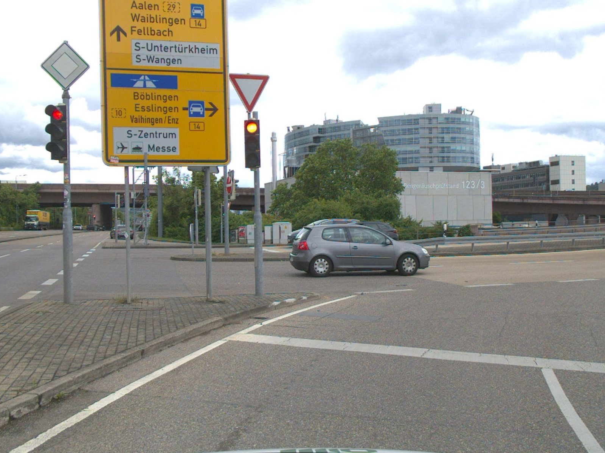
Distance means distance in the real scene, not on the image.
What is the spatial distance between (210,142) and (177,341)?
4661mm

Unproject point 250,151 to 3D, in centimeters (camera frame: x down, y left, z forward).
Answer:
(-137, 100, 1176)

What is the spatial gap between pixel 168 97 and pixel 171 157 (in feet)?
3.44

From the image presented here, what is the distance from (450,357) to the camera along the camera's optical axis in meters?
6.98

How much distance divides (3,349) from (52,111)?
4.91 metres

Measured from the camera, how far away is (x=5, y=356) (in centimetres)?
623

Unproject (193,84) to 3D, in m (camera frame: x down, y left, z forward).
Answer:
(-2.46, 1.99, 11.04)

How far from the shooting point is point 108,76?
10662mm

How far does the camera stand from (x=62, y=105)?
10.4m

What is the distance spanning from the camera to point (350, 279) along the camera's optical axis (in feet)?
54.4

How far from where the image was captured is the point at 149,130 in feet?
35.4

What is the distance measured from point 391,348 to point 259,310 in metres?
3.11

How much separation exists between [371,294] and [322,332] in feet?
17.0

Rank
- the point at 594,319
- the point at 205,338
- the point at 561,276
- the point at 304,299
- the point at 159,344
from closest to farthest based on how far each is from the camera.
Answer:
the point at 159,344, the point at 205,338, the point at 594,319, the point at 304,299, the point at 561,276

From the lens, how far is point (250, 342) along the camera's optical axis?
7701mm

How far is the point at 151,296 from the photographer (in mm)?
13009

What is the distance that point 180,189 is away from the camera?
65535 mm

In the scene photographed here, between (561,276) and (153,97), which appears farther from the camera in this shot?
(561,276)

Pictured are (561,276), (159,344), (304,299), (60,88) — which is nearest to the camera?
(159,344)

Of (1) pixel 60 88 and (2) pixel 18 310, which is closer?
(2) pixel 18 310

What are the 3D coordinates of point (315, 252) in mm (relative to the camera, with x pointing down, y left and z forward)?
(704, -357, 17228)

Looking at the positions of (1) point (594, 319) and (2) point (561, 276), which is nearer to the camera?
(1) point (594, 319)

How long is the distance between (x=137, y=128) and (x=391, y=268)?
9172mm
